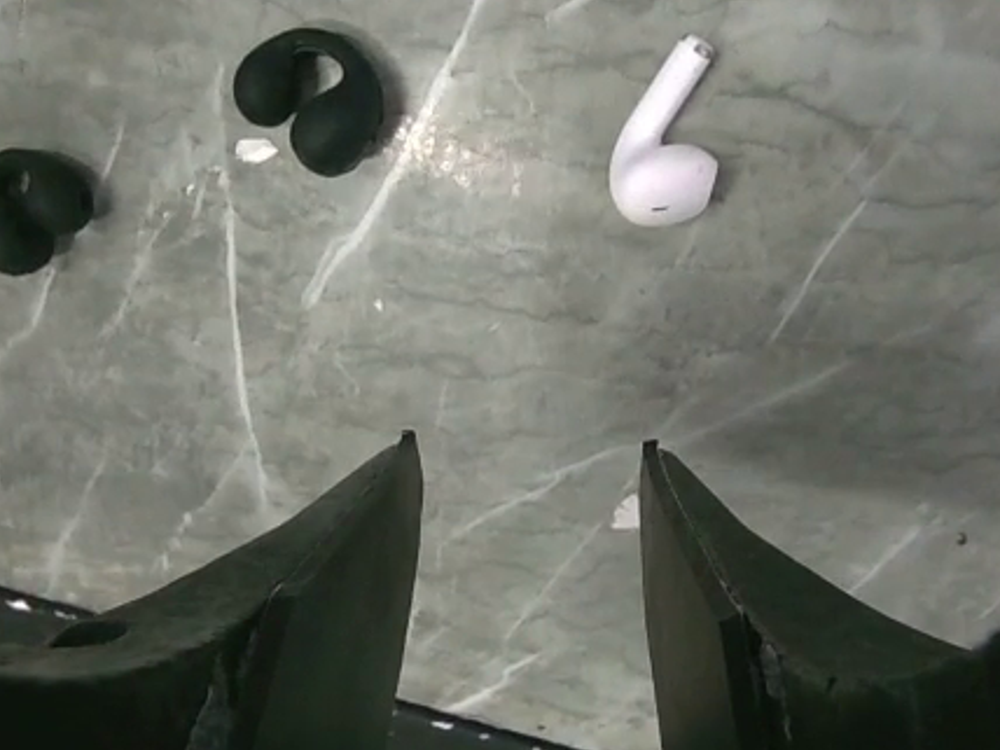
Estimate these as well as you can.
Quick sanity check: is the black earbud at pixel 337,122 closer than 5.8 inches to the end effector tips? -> Yep.
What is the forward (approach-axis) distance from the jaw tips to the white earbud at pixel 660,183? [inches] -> About 1.6 inches.
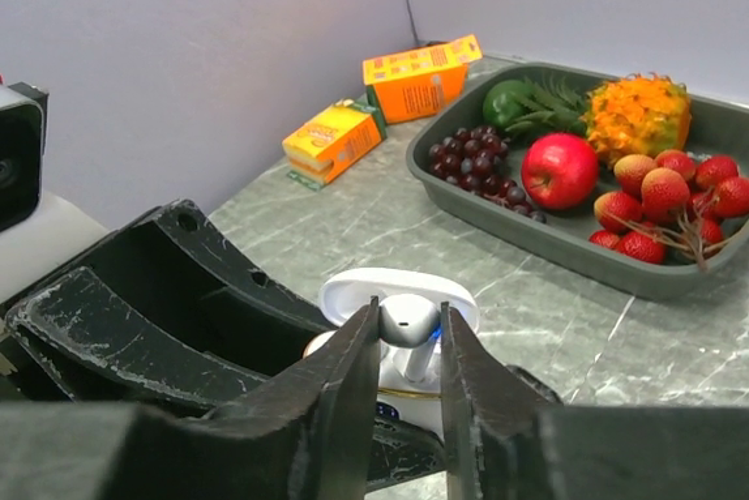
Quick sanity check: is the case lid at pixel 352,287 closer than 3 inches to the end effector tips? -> Yep.
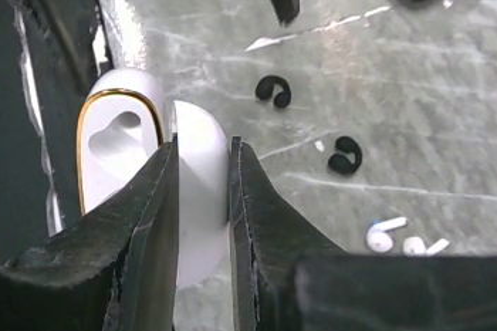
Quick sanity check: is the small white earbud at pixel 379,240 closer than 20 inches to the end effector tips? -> Yep.
